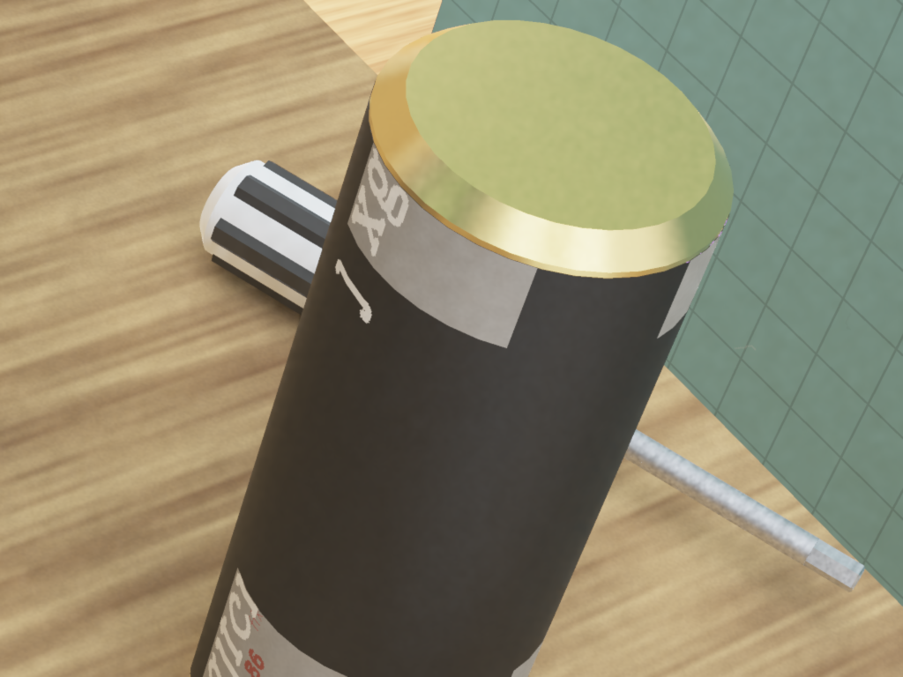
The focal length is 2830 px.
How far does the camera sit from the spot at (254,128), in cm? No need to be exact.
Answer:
59 centimeters
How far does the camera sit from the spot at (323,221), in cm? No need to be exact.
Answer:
54 centimeters
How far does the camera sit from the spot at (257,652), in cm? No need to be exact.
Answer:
44 centimeters
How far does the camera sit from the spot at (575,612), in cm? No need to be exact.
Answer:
52 centimeters
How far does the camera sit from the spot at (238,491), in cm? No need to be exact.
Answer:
51 centimeters
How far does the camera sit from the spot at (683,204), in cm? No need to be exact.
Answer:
39 centimeters
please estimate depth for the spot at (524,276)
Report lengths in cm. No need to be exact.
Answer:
38 centimeters
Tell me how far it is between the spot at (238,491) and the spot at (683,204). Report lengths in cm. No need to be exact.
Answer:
15 centimeters
